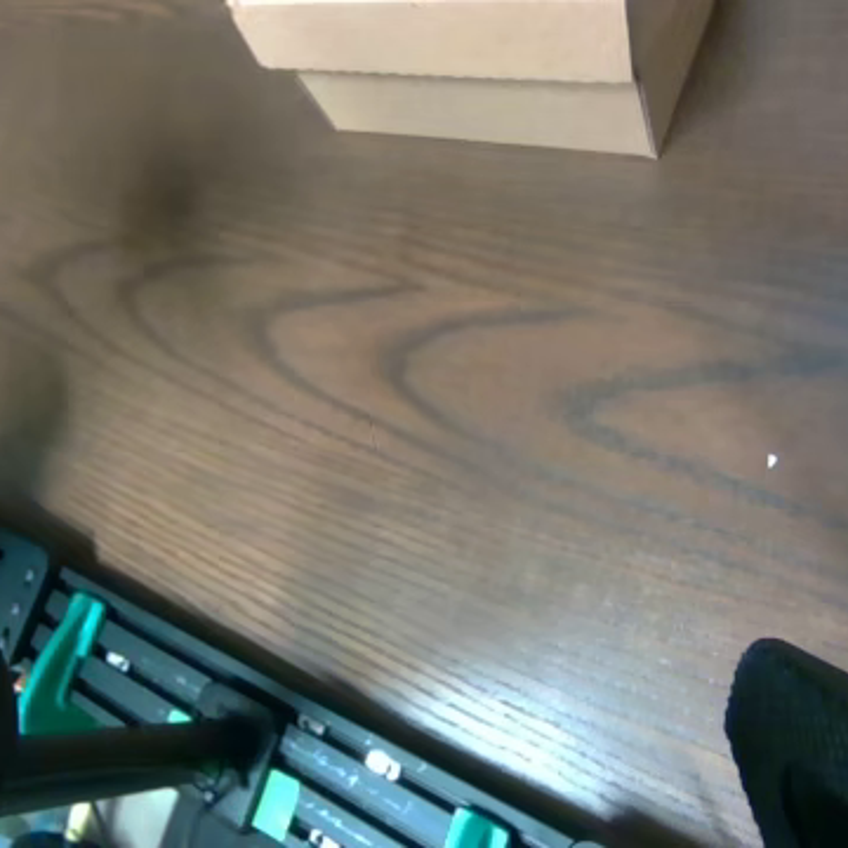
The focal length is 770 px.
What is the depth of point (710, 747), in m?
0.283
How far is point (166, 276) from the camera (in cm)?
48.9
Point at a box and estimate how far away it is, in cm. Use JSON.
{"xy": [524, 71], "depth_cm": 32.6}
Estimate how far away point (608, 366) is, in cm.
34.2
